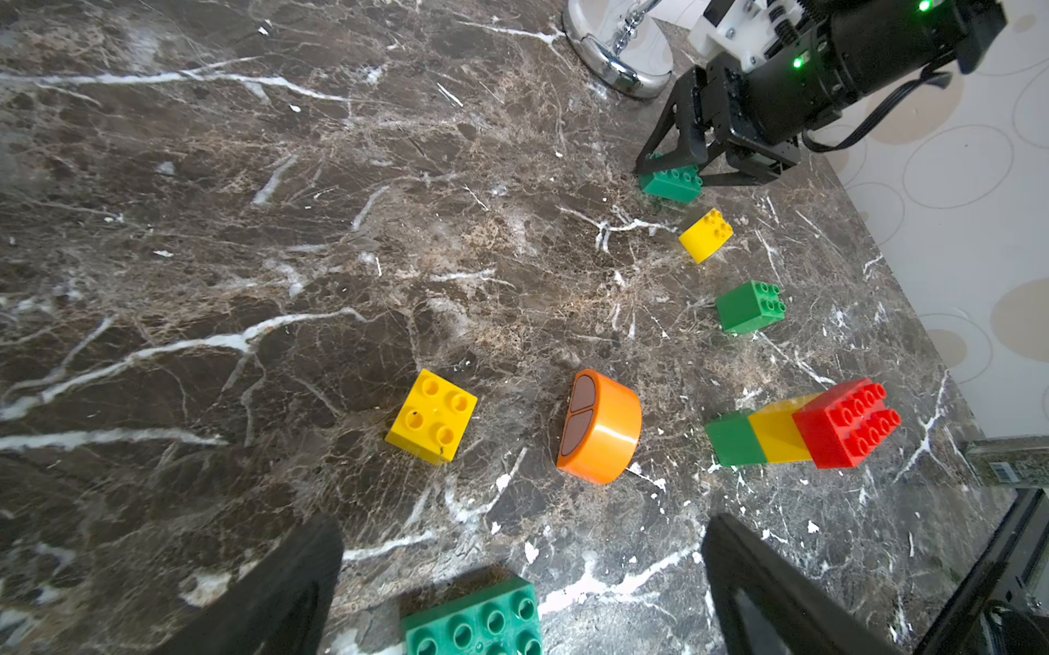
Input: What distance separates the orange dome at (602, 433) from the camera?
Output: 21.1 cm
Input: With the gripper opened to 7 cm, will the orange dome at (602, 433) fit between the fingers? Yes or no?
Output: yes
